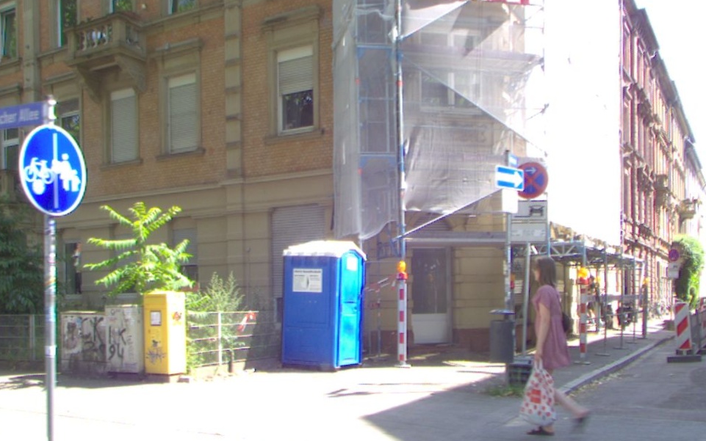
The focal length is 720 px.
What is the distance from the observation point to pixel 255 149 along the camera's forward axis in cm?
1802

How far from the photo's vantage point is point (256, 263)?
58.3 feet

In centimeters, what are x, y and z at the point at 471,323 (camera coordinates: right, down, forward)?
(276, 235, 1702)

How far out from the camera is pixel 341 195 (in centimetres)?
1538

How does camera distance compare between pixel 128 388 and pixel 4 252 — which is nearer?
pixel 128 388

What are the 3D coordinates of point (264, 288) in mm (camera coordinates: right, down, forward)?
(-2188, 1613, 17582)

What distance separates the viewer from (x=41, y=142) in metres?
4.86

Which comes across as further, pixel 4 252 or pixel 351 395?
pixel 4 252

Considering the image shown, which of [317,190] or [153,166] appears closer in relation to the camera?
[317,190]

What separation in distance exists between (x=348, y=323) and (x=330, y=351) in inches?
26.5

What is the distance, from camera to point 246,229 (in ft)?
58.9

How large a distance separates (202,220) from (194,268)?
1.41 meters

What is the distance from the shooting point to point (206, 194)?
61.8 ft

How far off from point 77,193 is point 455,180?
12.9 meters

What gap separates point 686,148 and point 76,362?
227ft

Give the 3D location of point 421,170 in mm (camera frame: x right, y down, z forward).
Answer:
(1352, -945, 14731)

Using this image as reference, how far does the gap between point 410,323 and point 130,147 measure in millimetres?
9601

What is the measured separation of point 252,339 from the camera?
1408 cm

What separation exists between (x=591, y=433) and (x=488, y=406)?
97.0 inches

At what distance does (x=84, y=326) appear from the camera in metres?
11.5

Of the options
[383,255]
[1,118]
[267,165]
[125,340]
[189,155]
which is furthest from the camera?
[189,155]

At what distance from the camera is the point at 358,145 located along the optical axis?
46.1 feet

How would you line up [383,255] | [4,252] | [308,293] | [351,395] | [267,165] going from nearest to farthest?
1. [351,395]
2. [308,293]
3. [4,252]
4. [383,255]
5. [267,165]
